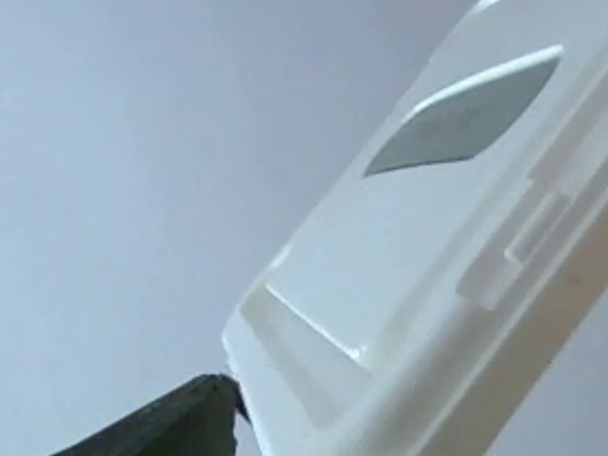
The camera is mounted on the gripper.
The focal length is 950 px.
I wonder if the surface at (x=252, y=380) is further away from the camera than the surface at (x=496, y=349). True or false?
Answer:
True.
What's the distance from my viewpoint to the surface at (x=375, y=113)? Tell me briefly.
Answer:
It's about 74.6 centimetres away.
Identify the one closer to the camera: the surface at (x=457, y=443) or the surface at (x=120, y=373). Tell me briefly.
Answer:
The surface at (x=457, y=443), I think.
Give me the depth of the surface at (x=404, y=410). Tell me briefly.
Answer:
Looks like 17.3 centimetres.
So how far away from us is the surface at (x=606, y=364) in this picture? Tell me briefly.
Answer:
I'd estimate 74.4 centimetres.
